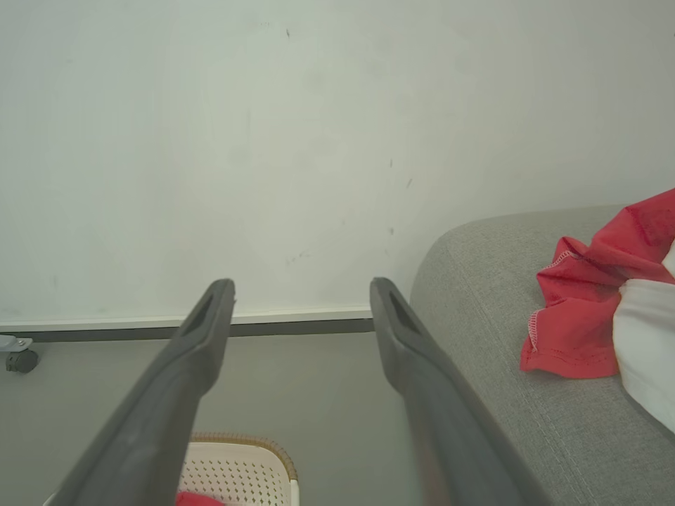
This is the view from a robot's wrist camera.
Work out whether the surface at column 31, row 435 or the surface at column 434, row 422 is the more distant one.
the surface at column 31, row 435

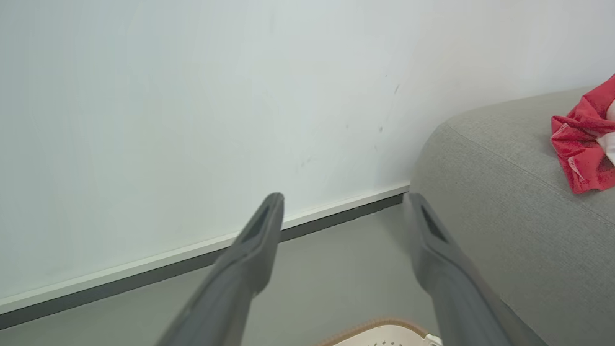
Work out whether the surface at column 110, row 195 or the surface at column 402, row 173 is the more distant one.
the surface at column 402, row 173

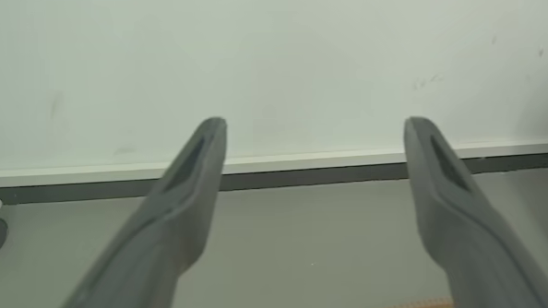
Work out whether the surface at column 395, row 279 or the surface at column 258, row 159 is the more distant one.
the surface at column 258, row 159

